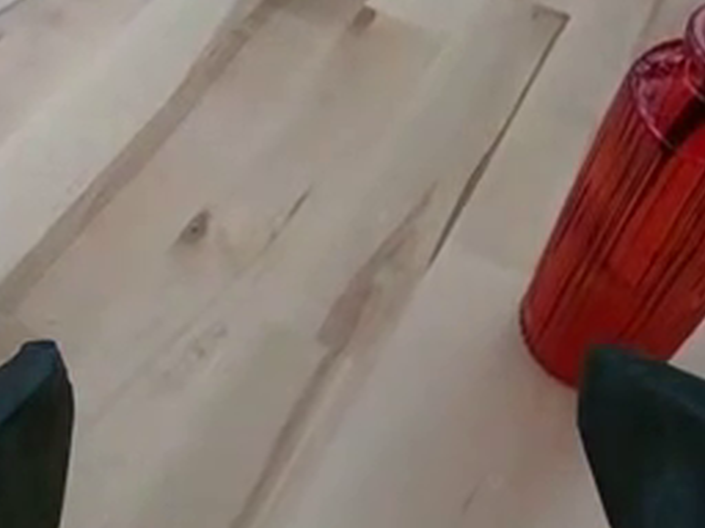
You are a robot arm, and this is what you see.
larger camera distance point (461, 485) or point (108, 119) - Point (108, 119).
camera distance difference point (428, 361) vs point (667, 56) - 3.0 in.
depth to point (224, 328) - 12.3 in.
